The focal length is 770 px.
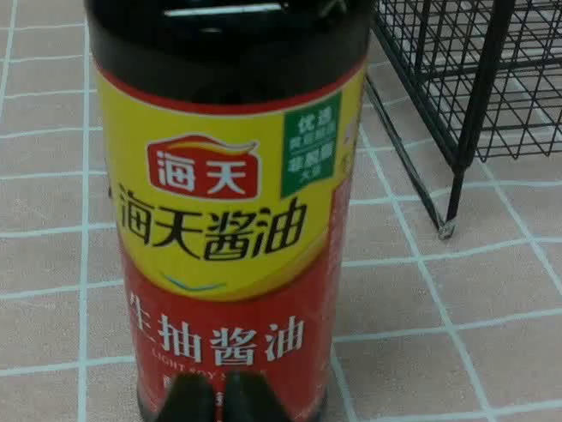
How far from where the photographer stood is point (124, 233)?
0.196 meters

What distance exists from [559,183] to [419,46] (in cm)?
10.4

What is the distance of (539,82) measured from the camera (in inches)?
17.45

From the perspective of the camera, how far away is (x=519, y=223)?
0.369 meters

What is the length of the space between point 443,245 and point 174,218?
0.203 metres

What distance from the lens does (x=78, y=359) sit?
0.292 metres

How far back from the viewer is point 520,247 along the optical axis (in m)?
0.357

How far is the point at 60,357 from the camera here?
0.960 feet

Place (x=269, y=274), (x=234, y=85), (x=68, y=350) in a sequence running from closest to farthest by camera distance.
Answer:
(x=234, y=85) < (x=269, y=274) < (x=68, y=350)

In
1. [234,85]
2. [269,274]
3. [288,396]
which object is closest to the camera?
[234,85]

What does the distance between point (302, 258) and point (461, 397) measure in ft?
0.430

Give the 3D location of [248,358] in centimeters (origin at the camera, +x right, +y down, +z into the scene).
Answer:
(-0.9, 4.0, 20.9)

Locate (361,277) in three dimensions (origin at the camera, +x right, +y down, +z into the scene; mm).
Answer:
(34, 29, 336)

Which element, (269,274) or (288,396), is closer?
(269,274)

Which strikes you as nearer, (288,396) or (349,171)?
(349,171)

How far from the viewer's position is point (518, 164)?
0.404m

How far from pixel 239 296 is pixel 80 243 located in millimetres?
170

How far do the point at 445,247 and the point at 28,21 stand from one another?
0.310 meters

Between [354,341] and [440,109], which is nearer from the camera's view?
[354,341]

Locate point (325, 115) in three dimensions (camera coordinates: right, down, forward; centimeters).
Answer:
(0.9, -2.0, 16.5)

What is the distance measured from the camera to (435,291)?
33.3cm

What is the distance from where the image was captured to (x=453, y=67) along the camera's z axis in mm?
450

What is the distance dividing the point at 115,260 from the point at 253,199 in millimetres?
178
